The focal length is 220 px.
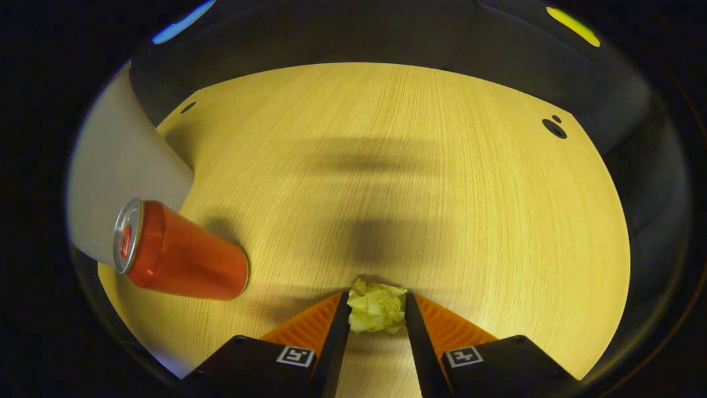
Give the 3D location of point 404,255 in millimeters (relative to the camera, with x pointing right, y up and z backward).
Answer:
(40, -50, -154)

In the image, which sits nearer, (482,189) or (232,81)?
(482,189)

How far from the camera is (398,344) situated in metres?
0.115

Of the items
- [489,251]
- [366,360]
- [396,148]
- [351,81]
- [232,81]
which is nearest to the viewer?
[366,360]

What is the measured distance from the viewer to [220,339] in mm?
123

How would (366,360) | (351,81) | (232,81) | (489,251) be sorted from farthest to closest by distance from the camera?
1. (232,81)
2. (351,81)
3. (489,251)
4. (366,360)

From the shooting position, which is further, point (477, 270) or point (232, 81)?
point (232, 81)

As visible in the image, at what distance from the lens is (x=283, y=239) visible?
0.568ft

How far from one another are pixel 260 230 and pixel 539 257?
10.56 inches

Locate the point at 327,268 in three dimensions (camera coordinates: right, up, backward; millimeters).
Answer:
(-22, -62, -156)

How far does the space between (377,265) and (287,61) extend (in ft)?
1.713

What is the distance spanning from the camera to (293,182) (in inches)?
8.06

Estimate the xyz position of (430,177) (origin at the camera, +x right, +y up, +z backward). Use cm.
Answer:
(7.4, 2.4, -19.2)

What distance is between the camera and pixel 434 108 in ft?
0.832

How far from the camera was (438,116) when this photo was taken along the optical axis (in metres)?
0.243

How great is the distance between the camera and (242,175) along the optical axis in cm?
22.0

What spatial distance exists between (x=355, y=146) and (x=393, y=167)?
0.170 feet

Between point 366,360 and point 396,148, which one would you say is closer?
point 366,360

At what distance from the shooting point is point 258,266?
0.161 m

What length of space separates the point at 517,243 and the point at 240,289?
250 mm

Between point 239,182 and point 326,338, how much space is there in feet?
0.672

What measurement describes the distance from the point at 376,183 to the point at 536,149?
9.44 inches

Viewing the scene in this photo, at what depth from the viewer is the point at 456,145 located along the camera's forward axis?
0.212 m
